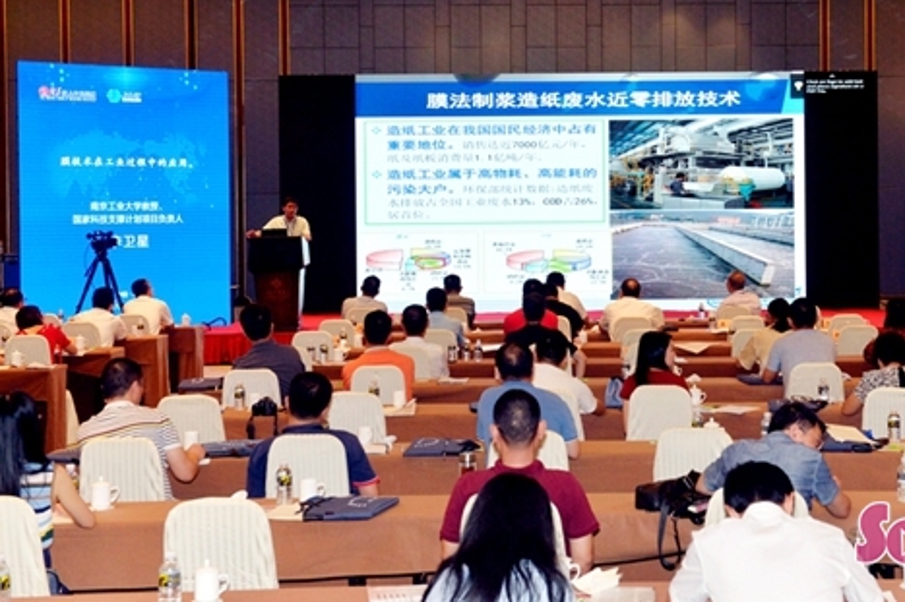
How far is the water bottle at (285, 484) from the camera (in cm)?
706.0
